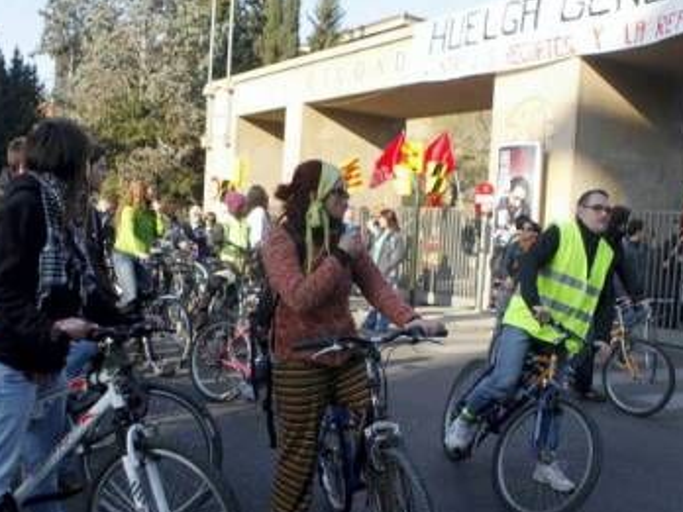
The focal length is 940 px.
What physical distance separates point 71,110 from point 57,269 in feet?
130

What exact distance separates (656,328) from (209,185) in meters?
16.6

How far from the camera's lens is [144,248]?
366 inches

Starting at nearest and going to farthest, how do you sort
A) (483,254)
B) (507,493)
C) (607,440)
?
(507,493)
(607,440)
(483,254)

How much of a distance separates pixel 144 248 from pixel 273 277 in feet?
17.9

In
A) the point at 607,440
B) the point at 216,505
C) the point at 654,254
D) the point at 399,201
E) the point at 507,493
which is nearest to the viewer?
the point at 216,505

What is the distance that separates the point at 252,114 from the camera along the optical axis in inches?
1117

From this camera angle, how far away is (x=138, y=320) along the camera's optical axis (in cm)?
401

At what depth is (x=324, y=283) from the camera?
3.97 m

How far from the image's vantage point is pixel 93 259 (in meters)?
3.91

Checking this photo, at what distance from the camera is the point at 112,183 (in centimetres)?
3941

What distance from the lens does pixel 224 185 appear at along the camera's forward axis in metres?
25.8

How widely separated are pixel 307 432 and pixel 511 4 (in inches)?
606

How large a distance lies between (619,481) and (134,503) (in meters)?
3.96

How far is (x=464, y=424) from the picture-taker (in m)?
6.17

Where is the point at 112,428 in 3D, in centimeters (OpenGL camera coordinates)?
(-93, -70, -380)

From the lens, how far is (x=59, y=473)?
3.94 m

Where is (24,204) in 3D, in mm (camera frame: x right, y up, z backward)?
(-1179, 190, -3482)

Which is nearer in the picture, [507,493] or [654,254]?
[507,493]

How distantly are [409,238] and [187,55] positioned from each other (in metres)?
22.6

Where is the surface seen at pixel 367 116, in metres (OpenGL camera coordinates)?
(0.74, 3.91, -26.75)

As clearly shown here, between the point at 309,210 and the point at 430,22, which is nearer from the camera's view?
the point at 309,210

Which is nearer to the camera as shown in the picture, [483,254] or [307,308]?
[307,308]
